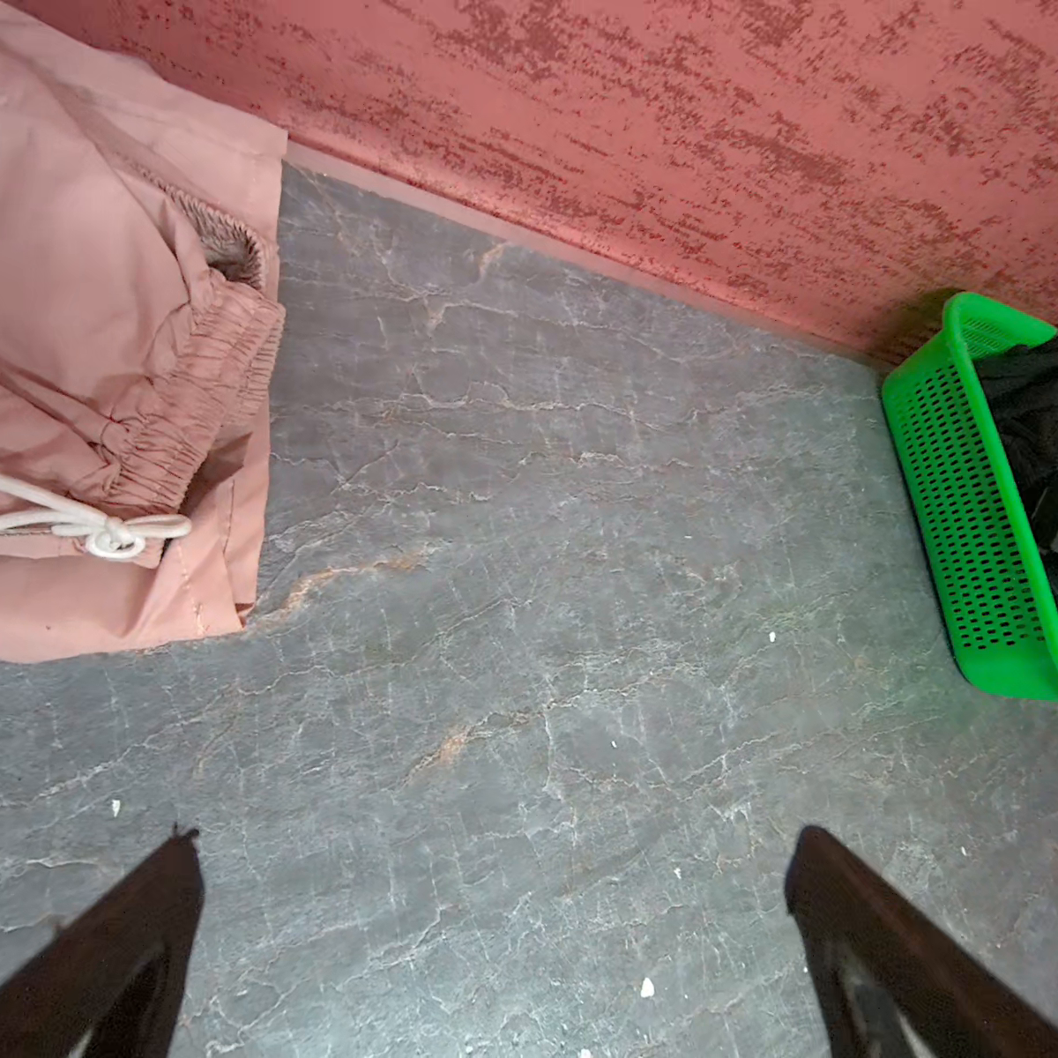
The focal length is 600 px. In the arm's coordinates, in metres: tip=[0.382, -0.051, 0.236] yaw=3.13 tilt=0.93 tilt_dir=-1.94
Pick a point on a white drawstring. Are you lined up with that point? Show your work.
White drawstring: at (117, 538)
Going straight down, the gripper lands at: (290, 812)
Offset right in the picture ≈ -0.085 m
Offset up in the picture ≈ 0.099 m
Picture right, in the arm's axes = (cos(yaw), sin(yaw)) = (cos(3.13), sin(3.13)) = (-1.000, 0.012)
Picture up, in the arm's axes = (-sin(yaw), cos(yaw)) = (-0.012, -1.000)
Move = offset right × picture right + offset up × picture up = -0.085 × (-1.000, 0.012) + 0.099 × (-0.012, -1.000) = (0.084, -0.100) m
Goal = tip + move = (0.382, -0.051) + (0.084, -0.100) = (0.466, -0.151) m
Length of the move = √(0.084² + (-0.100)²) = 0.131 m
Lined up (within 0.02 m)? 0.131 ≥ 0.02, so no
